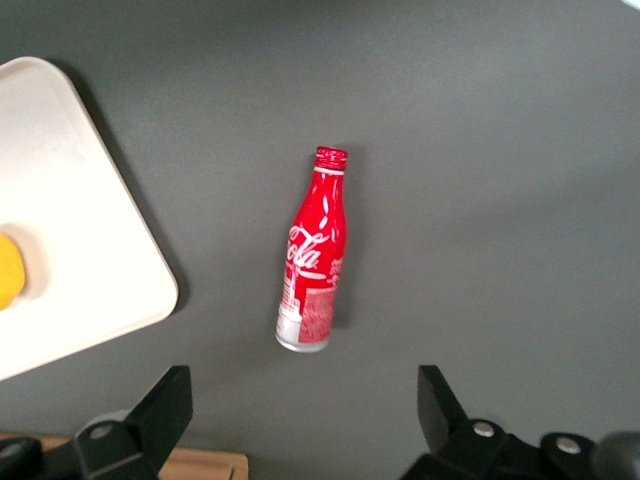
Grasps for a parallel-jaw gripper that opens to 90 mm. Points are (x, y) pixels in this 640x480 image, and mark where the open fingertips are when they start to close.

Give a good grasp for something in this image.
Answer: [[277, 243], [354, 254]]

